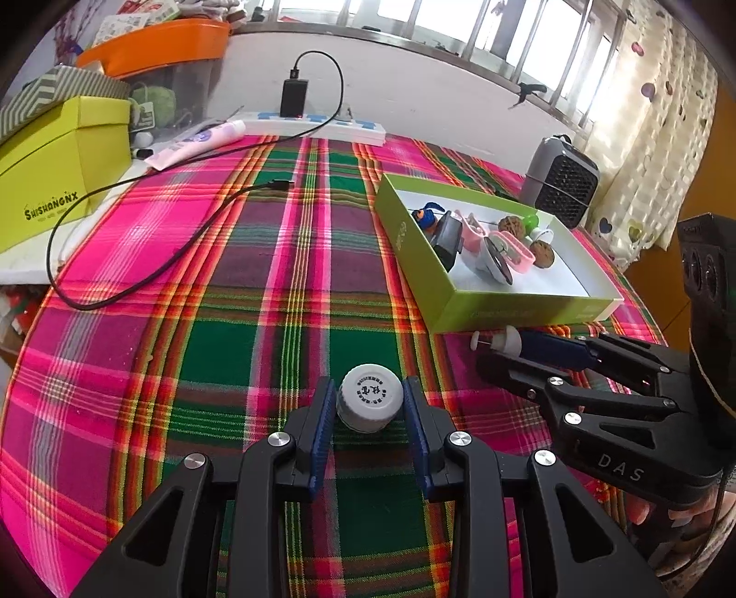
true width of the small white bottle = 0.026 metres
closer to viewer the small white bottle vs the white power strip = The small white bottle
